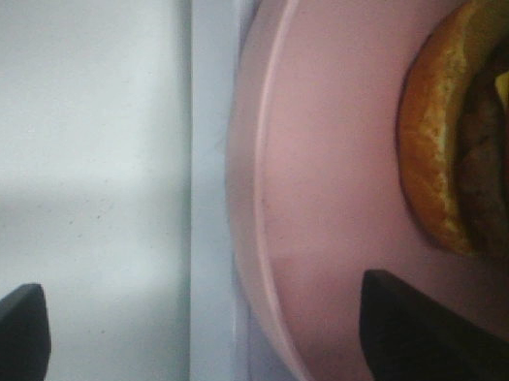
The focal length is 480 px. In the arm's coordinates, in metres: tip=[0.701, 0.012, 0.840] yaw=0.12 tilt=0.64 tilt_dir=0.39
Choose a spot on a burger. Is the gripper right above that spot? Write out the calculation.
Burger: at (452, 118)
Going straight down, the gripper lands at: (77, 234)
Gap right in the picture: about 0.110 m
Gap up in the picture: about 0.043 m
Picture right, in the arm's axes = (cos(yaw), sin(yaw)) = (cos(0.12), sin(0.12)) = (0.993, 0.120)
Picture up, in the arm's axes = (-sin(yaw), cos(yaw)) = (-0.120, 0.993)
Move = gap right * picture right + gap up * picture up = 0.110 * (0.993, 0.120) + 0.043 * (-0.120, 0.993) = (0.104, 0.056) m
Goal = tip + move = (0.701, 0.012) + (0.104, 0.056) = (0.805, 0.068) m
Length of the move = sqrt(0.104^2 + 0.056^2) = 0.118 m
Lined up (within 0.02 m)? 0.118 >= 0.02, so no
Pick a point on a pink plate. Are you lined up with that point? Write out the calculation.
Pink plate: at (320, 215)
Going straight down, the gripper lands at: (77, 234)
Gap right in the picture: about 0.075 m
Gap up in the picture: about 0.006 m
Picture right, in the arm's axes = (cos(yaw), sin(yaw)) = (cos(0.12), sin(0.12)) = (0.993, 0.120)
Picture up, in the arm's axes = (-sin(yaw), cos(yaw)) = (-0.120, 0.993)
Move = gap right * picture right + gap up * picture up = 0.075 * (0.993, 0.120) + 0.006 * (-0.120, 0.993) = (0.074, 0.015) m
Goal = tip + move = (0.701, 0.012) + (0.074, 0.015) = (0.775, 0.027) m
Length of the move = sqrt(0.074^2 + 0.015^2) = 0.076 m
Lined up (within 0.02 m)? 0.076 >= 0.02, so no
